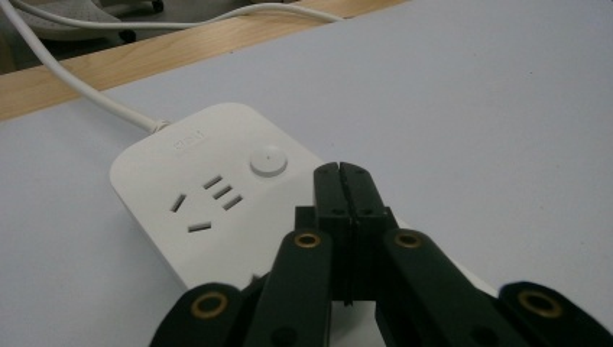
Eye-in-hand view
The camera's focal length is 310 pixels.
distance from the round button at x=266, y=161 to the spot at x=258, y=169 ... 0.5 cm
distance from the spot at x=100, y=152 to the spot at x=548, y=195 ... 23.6 cm
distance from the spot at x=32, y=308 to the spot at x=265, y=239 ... 9.4 cm
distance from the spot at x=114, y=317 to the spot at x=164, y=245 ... 4.3 cm
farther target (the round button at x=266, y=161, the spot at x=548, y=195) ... The spot at x=548, y=195
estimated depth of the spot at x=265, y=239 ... 10.3 cm
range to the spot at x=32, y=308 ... 11.7 cm
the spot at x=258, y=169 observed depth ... 12.0 cm
